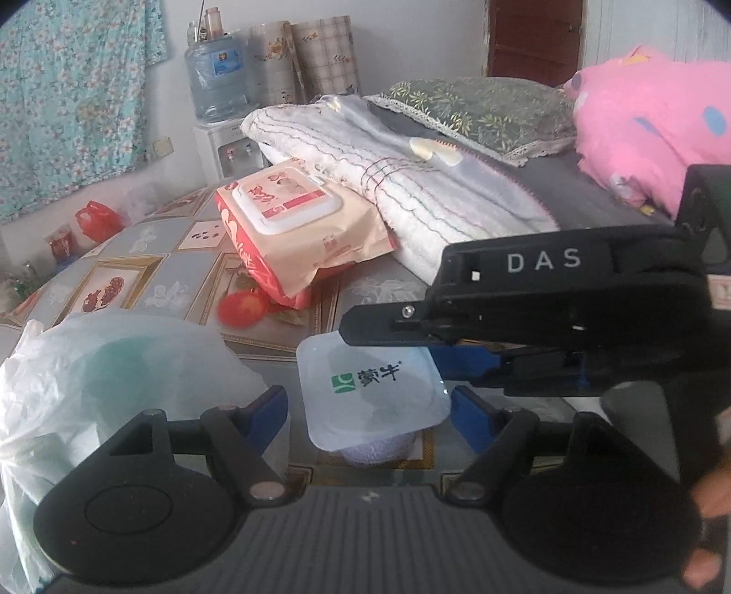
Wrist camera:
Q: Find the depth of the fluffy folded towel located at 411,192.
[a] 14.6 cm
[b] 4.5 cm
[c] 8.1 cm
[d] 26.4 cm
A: d
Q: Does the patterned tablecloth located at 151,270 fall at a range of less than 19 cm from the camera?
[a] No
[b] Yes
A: a
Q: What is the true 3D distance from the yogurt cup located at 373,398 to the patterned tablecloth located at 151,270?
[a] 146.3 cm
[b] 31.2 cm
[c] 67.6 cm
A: b
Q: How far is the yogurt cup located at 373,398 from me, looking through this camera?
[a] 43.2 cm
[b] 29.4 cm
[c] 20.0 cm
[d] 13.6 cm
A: d
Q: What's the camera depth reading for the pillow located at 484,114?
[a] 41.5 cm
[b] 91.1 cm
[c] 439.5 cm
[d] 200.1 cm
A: a
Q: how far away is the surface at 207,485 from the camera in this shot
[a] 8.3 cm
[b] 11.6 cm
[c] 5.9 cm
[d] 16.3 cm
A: c
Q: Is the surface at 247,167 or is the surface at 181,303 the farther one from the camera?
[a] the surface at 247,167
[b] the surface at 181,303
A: a
